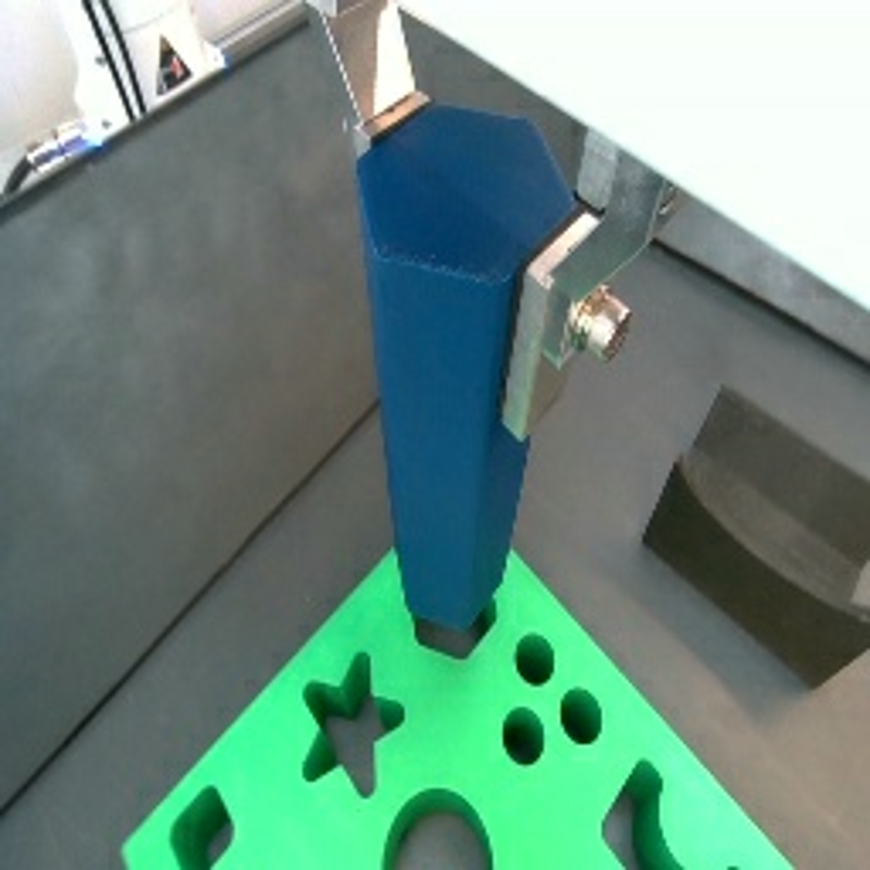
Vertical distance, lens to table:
34 cm
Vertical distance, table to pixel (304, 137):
13 cm
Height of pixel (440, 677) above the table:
5 cm
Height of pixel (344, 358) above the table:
4 cm
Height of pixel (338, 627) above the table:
5 cm
